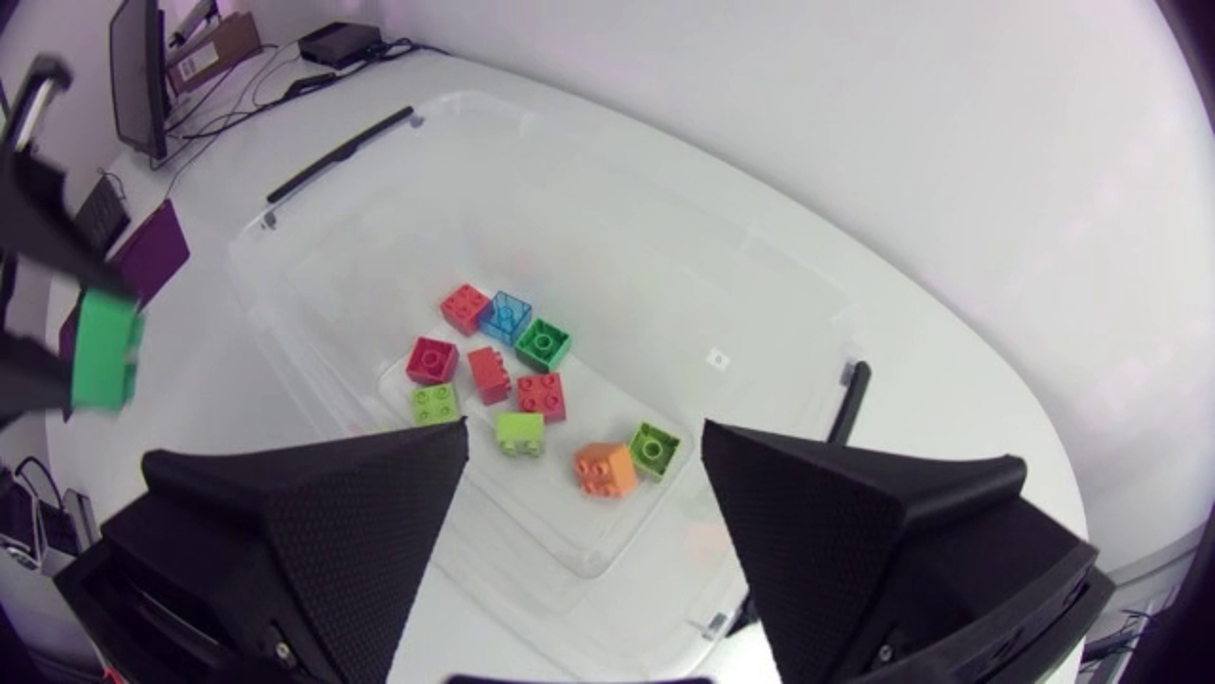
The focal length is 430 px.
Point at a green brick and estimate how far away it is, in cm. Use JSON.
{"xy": [542, 344], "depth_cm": 32.9}
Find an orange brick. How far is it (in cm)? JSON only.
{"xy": [604, 472], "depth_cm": 26.5}
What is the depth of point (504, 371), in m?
0.305
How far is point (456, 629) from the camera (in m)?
0.225
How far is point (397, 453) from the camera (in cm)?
7.1
